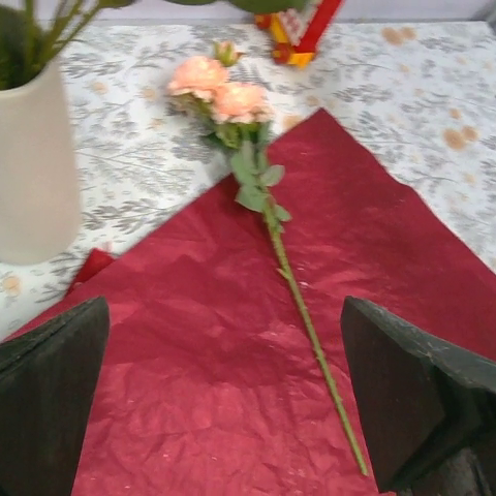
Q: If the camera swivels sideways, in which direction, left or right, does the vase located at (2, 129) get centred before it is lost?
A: Left
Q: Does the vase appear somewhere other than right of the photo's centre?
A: Yes
